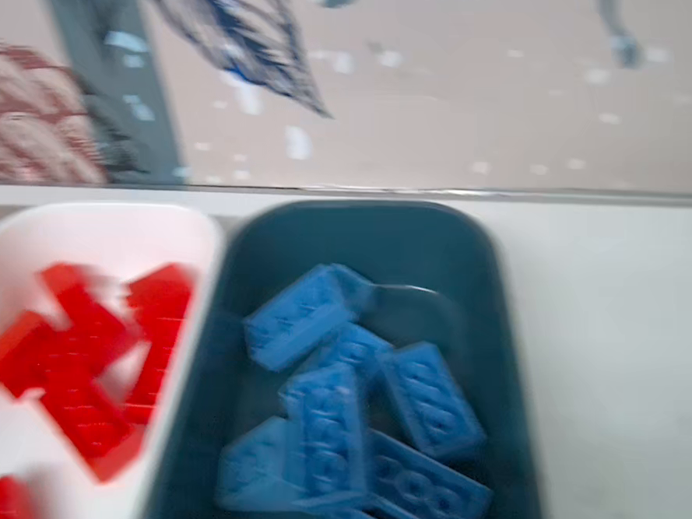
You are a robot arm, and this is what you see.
Along the viewing direction, how far away is the surface at (156,81)? [millimeters] Reply in plain English.
From the lens, the surface at (156,81) is about 469 mm away.
Which one is more in the foreground, the surface at (537,2) or the surface at (631,182)? Reply in plain English.
Of the surface at (537,2) and the surface at (631,182), the camera is closer to the surface at (537,2).
Next: depth of the surface at (634,157) minus depth of the surface at (286,432). [millimeters] Reply in plain English.
Measured from the camera, the surface at (634,157) sits behind the surface at (286,432) by 206 mm.
Depth comparison between the surface at (112,123) and the surface at (592,419): which is farther? Reply in plain English.
Comparing how far the surface at (112,123) and the surface at (592,419) are from the camera, the farther is the surface at (112,123).
Next, the distance between the surface at (631,182) and the surface at (112,123). [millimeters] Reply in plain English.
From the surface at (631,182) to the surface at (112,123) it is 468 mm.
How long would a straight line from the surface at (286,432) to the surface at (537,2) be? [millimeters] Reply in plain English.
A string stretched from the surface at (286,432) to the surface at (537,2) would measure 337 mm.
